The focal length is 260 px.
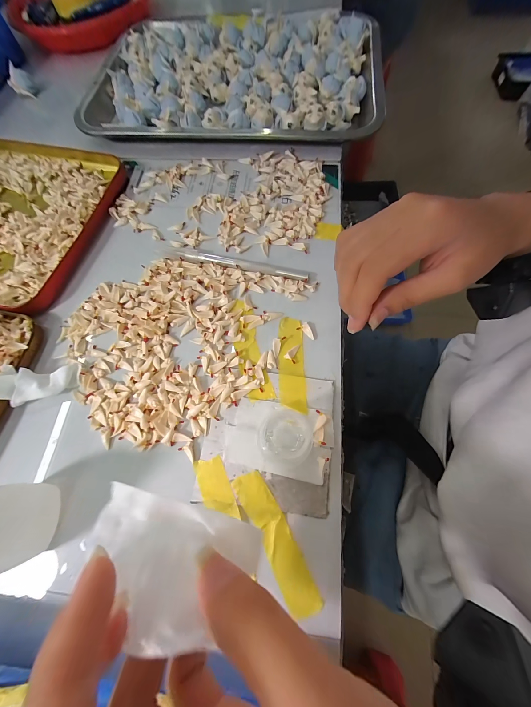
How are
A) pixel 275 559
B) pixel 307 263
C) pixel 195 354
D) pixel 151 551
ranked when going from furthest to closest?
pixel 307 263, pixel 195 354, pixel 275 559, pixel 151 551

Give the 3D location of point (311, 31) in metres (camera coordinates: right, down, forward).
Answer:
(0.062, -0.441, 0.353)

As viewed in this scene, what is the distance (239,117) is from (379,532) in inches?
19.49

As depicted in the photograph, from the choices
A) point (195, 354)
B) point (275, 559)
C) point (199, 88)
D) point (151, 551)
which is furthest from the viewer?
point (199, 88)

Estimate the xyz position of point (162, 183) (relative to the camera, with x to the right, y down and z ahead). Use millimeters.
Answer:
(-112, -186, 283)

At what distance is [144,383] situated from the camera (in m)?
0.20

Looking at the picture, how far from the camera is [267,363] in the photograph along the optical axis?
0.20 metres

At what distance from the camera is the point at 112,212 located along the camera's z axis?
26.7 centimetres

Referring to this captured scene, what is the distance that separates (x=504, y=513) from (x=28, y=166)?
564 millimetres

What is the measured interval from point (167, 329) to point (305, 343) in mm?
118

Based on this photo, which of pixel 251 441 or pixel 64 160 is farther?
pixel 64 160

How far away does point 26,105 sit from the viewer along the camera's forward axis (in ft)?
1.20

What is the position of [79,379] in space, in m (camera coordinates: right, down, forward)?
(-0.148, 0.021, 0.205)

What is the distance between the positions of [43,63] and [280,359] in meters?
0.60

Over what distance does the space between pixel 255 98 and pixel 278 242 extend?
0.18m

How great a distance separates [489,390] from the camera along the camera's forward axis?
220 millimetres

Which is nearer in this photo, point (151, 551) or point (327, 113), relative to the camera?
point (151, 551)

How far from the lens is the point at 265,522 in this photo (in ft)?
0.55

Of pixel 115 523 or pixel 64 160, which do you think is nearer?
pixel 115 523

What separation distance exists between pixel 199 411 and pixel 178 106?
0.35 meters

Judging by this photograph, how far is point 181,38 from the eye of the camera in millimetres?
355

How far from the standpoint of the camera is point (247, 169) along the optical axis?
287 mm

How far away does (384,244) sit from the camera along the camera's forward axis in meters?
0.16
